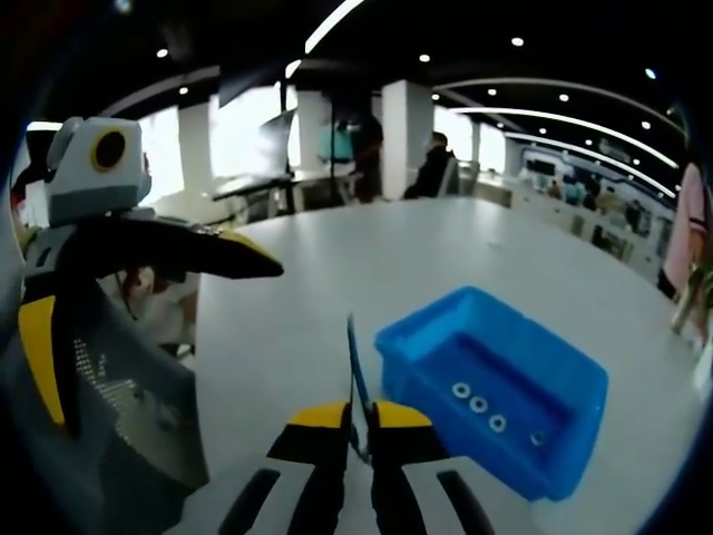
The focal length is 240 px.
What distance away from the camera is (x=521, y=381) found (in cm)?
16.2

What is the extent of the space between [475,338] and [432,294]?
0.10 metres

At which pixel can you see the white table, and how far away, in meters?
[335,280], 0.332 meters

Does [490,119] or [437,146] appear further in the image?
[490,119]

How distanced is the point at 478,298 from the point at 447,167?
1534mm

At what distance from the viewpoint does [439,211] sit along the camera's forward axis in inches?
28.50

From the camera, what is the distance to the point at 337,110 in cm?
147.0

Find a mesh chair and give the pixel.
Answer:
(113, 414)

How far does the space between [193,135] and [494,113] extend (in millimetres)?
5755

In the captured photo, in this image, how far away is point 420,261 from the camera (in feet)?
1.27

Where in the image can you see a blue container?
[501,402]

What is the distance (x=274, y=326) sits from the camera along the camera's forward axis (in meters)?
0.25

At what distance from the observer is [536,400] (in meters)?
0.14

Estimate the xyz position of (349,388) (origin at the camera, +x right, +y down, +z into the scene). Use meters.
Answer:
(-0.008, 0.083, 0.180)

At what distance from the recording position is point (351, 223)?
57.9 centimetres

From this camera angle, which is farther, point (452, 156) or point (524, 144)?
point (524, 144)

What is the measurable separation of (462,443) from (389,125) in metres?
4.19

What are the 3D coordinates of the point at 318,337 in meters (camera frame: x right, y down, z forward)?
(-0.041, 0.052, 0.234)

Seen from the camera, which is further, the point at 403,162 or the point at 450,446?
the point at 403,162

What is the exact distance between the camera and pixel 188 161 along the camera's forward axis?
8.693ft
